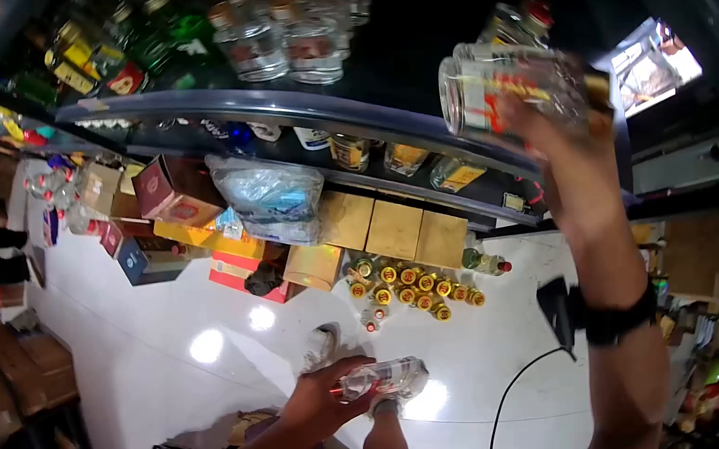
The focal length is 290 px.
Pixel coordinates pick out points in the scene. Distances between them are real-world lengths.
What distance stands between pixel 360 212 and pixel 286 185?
0.25m

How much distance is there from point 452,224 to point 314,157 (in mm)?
395

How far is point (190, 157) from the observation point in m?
0.63

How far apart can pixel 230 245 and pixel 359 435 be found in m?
0.83

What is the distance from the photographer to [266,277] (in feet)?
2.74

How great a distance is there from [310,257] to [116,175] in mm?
809

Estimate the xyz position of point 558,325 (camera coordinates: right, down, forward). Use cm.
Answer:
(18.5, 9.0, 20.6)

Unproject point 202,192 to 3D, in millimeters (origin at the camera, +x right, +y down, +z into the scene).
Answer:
(-446, -96, 730)

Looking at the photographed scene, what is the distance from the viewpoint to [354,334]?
1.00 m

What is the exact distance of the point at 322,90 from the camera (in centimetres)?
34.3

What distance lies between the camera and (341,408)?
297 millimetres

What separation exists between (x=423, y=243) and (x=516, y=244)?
21.17 inches

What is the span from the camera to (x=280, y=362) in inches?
38.84

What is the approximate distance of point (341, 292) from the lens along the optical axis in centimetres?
99.4

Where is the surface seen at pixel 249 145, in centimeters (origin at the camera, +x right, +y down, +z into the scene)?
(-25.7, -18.9, 63.1)

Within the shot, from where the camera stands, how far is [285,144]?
0.63 meters

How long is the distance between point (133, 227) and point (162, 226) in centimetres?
19.8

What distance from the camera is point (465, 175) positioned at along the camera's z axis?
1.582ft
